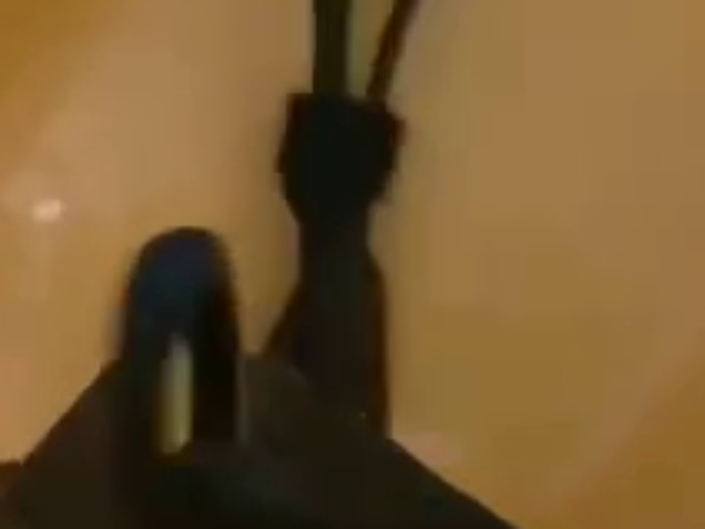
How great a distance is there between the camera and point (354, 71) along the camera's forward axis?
0.182 metres

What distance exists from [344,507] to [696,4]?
136 millimetres

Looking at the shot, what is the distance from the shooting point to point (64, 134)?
0.606 feet

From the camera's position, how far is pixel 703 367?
0.621 feet

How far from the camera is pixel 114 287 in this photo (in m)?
0.188

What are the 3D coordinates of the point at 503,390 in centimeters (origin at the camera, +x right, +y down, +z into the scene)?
(2.3, 2.1, 19.1)

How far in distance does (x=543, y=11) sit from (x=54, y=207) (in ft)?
0.290

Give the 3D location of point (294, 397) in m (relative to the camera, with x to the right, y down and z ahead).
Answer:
(-0.006, 0.012, 0.096)

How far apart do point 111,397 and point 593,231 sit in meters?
0.116

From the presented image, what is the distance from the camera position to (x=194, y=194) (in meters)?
0.187

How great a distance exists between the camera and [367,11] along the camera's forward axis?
0.182 meters

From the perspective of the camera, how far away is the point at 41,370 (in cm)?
18.8

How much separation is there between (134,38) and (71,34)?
1.1 cm

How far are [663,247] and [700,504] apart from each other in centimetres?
4.2

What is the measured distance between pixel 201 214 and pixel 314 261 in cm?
2.3

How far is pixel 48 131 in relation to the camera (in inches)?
7.25

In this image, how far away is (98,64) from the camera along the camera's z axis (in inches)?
7.22

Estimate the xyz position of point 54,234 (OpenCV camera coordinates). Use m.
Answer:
(-0.053, -0.005, 0.186)
